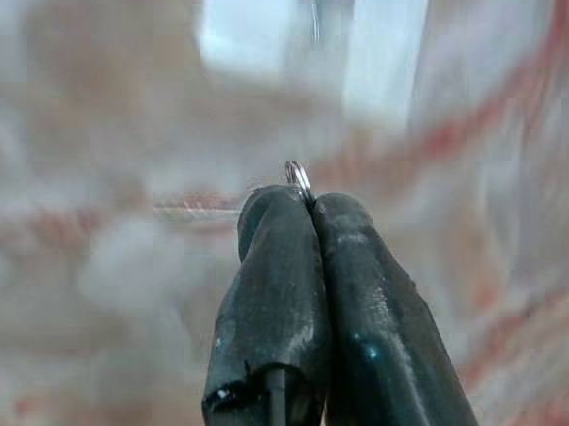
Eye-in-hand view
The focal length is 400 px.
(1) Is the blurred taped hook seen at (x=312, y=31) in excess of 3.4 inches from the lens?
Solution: Yes.
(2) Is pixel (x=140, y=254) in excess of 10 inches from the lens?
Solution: No.
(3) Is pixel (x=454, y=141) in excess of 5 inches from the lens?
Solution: Yes.
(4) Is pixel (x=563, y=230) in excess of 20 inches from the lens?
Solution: No.
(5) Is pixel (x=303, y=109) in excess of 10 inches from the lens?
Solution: No.
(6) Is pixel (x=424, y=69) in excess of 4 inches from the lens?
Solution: Yes.
